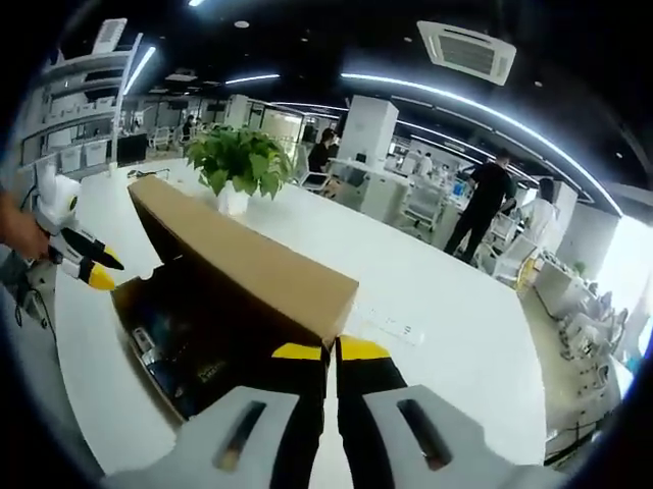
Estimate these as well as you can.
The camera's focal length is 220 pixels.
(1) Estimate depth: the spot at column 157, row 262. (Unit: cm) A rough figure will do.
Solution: 39 cm
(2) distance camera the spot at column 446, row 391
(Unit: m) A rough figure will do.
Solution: 0.28 m
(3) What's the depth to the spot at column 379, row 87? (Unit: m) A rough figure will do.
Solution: 3.96 m
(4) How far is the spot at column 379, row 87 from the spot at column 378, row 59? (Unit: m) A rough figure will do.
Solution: 1.42 m
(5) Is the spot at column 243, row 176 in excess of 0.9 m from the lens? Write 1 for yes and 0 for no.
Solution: 0
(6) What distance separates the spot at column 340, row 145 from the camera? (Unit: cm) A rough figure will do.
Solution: 534 cm
